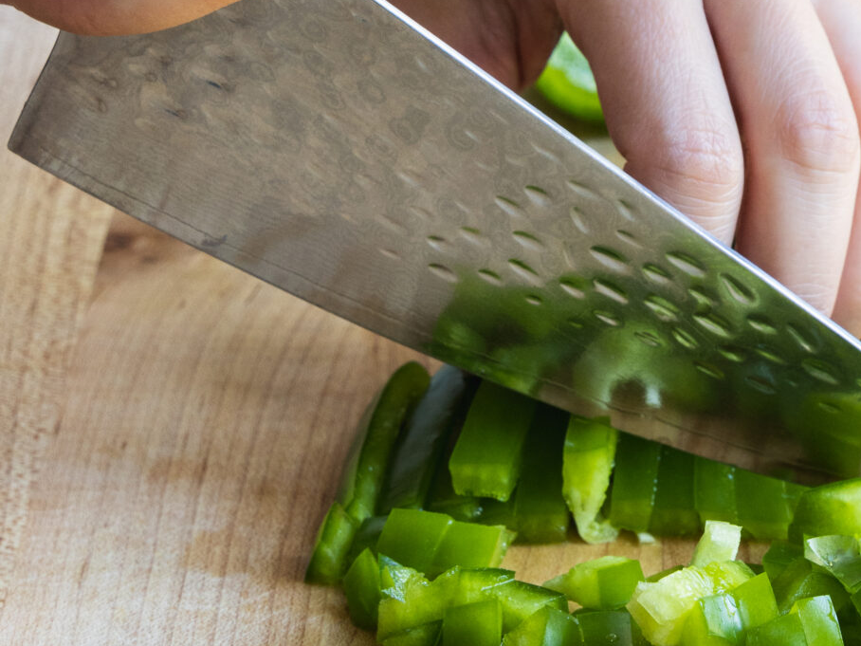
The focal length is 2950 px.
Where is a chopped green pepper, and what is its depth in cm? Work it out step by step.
Location: (365, 474)
Edges: (317, 585), (412, 360)
Apparent span = sqrt((412 - 317)^2 + (585 - 360)^2) = 244 px
Real span ≈ 4.6 cm
Distance = focal length * real span / apparent span = 2950 * 4.6 / 244 = 55.6 cm
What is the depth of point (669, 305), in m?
0.539
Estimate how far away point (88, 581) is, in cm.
53.7
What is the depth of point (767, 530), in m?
0.560
